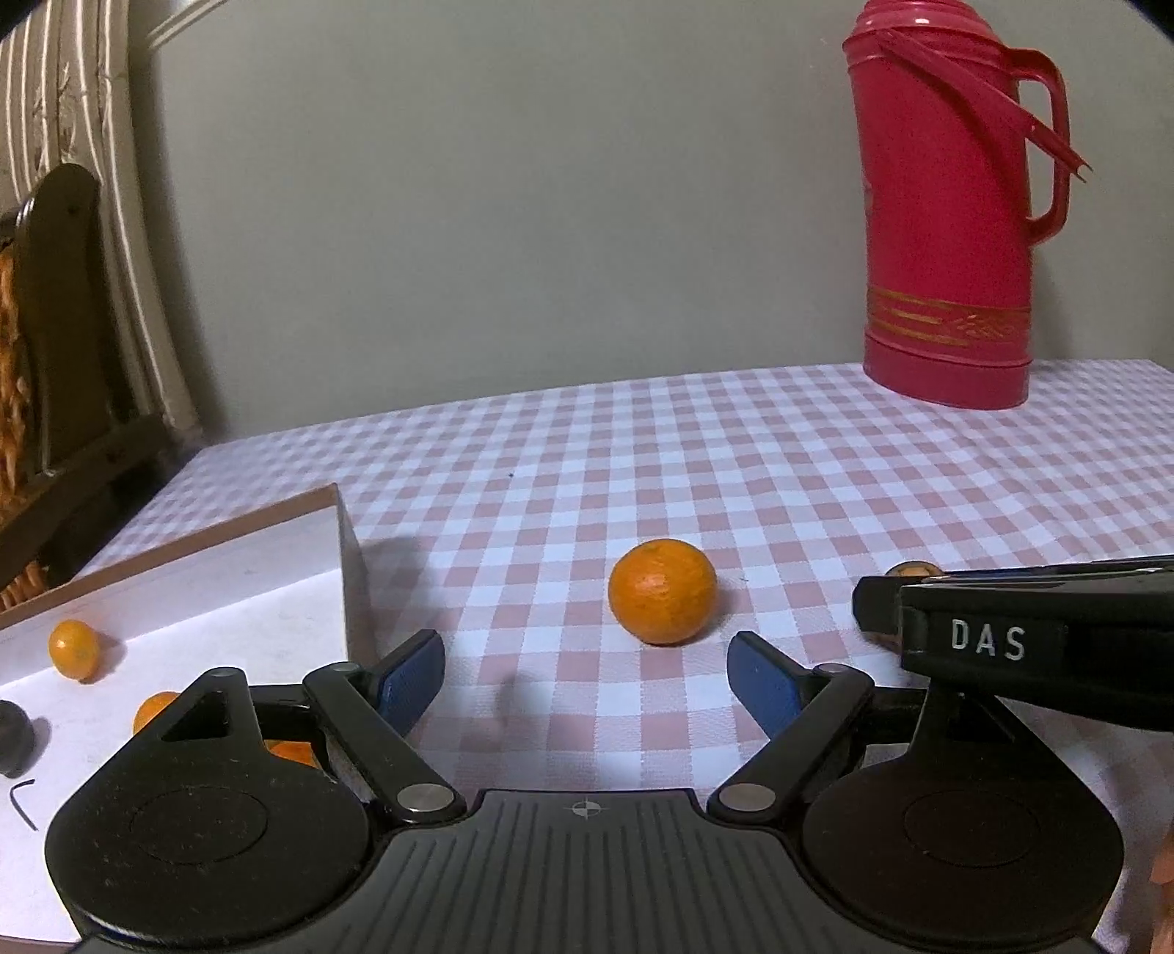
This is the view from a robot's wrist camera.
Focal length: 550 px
**open gripper how much for the small orange fruit at (662, 588)?
[A] 6.8 cm
[B] 3.8 cm**
[B] 3.8 cm

**How far from the camera would you say the tall red thermos jug is?
[A] 23.9 cm
[B] 16.4 cm**
[A] 23.9 cm

**Which is the far one, the small orange fruit at (662, 588) or the shallow white box?
[A] the small orange fruit
[B] the shallow white box**
[B] the shallow white box

**Can you measure the small orange fruit at (662, 588) to the shallow white box at (263, 594)?
[A] 20.4 cm
[B] 140.5 cm
[C] 38.9 cm
[D] 73.9 cm**
[A] 20.4 cm

